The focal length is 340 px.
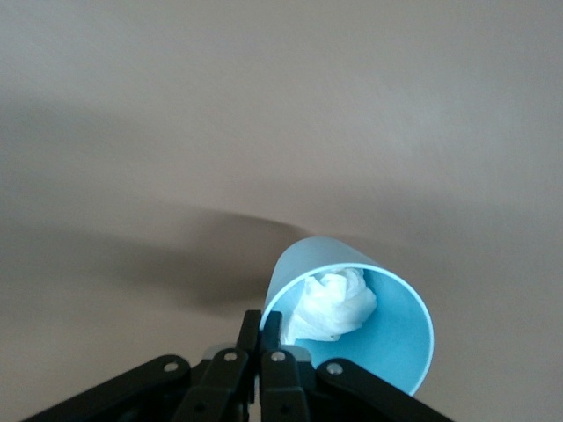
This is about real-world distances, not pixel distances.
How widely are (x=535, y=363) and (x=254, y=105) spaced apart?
331 mm

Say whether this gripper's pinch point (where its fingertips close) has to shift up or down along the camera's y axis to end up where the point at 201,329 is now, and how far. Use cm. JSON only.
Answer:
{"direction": "down", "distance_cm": 2.2}

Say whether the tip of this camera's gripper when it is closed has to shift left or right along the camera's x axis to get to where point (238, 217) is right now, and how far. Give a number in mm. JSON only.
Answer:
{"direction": "left", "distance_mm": 21}

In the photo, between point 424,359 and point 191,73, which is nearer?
point 424,359

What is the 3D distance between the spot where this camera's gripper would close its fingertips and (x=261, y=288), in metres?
0.086

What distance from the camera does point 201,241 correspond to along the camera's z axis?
0.768 ft

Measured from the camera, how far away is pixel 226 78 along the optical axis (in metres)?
0.211

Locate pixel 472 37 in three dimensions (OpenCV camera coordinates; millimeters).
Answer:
(127, -120, 227)

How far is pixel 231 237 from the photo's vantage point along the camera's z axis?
237mm

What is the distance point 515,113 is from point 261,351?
24.5 centimetres

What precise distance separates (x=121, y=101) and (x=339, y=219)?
161mm

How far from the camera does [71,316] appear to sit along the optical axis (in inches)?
9.21

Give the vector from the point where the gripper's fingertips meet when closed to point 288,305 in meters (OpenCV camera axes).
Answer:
(0.012, -0.012, 0.025)

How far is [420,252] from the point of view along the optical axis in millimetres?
262

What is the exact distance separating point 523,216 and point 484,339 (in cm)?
11.0

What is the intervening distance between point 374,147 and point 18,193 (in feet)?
0.759

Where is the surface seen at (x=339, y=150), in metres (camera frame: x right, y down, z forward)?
(0.038, -0.044, 0.233)

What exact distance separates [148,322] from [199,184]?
10.7 centimetres

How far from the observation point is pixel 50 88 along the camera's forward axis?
0.652ft

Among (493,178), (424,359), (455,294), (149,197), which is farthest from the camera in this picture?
(455,294)

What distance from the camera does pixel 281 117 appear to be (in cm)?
22.2

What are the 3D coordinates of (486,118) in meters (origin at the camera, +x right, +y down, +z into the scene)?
(0.145, -0.069, 0.243)

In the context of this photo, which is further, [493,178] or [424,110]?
[493,178]

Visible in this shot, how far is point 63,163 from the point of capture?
20.9cm

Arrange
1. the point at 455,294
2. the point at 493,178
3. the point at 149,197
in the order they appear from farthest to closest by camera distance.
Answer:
the point at 455,294
the point at 493,178
the point at 149,197

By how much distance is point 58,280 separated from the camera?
227 mm

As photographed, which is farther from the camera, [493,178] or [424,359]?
[493,178]
